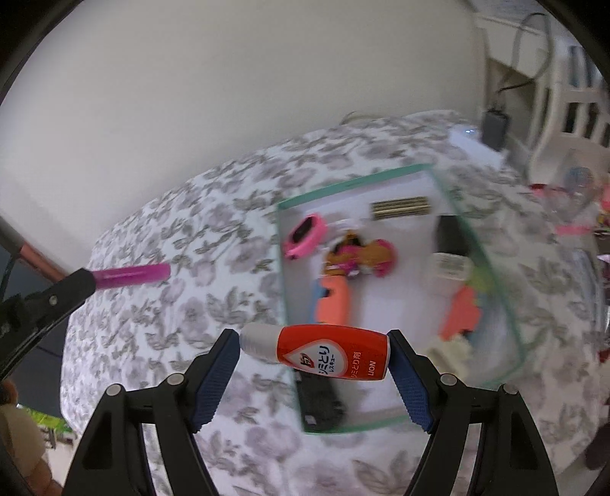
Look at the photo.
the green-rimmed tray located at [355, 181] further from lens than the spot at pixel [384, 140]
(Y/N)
N
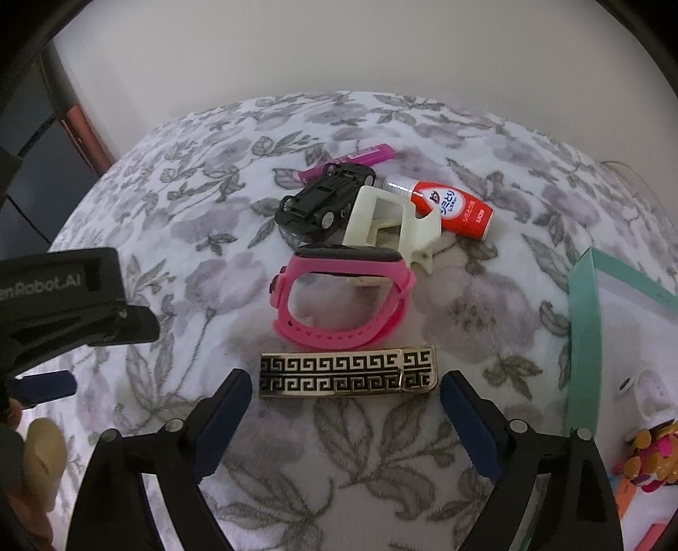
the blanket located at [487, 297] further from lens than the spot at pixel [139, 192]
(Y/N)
N
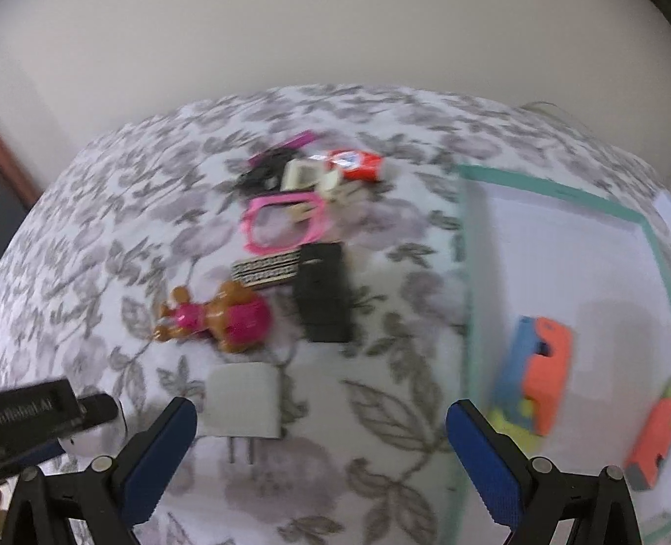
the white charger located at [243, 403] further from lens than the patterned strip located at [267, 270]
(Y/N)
N
